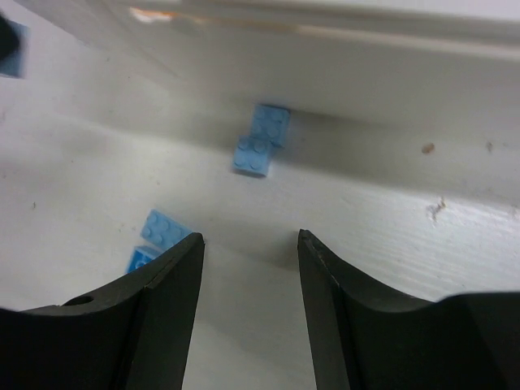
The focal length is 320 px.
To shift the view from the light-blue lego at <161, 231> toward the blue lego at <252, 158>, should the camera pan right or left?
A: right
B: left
A
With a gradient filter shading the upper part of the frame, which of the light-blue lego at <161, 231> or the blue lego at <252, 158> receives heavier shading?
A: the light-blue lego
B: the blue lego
B
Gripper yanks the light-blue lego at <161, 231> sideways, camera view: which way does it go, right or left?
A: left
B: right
B
